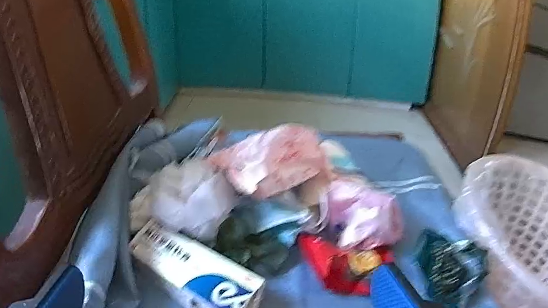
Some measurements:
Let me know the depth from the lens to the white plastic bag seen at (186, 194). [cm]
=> Around 30.7 centimetres.
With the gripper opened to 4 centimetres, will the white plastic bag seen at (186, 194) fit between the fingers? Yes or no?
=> no
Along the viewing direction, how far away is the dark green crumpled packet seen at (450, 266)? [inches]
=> 9.8 inches.
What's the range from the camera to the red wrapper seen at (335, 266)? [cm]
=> Its depth is about 27.8 centimetres.
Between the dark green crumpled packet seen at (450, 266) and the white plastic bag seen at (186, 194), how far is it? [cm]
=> I get 24.2 centimetres.
